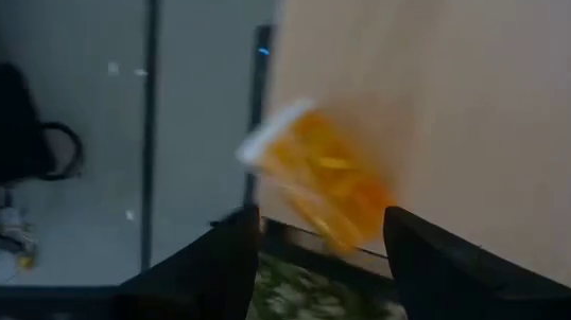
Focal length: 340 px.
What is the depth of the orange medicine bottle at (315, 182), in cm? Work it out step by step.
Real size ≈ 4.6 cm
Edge pixels: (292, 207), (356, 141)
Size in pixels = sqrt((356 - 292)^2 + (207 - 141)^2) = 92 px
Depth = focal length * real size / size in pixels = 340 * 4.6 / 92 = 17.0 cm
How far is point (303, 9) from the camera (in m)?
0.170
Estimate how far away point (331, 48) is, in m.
0.169
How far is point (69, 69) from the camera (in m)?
1.593
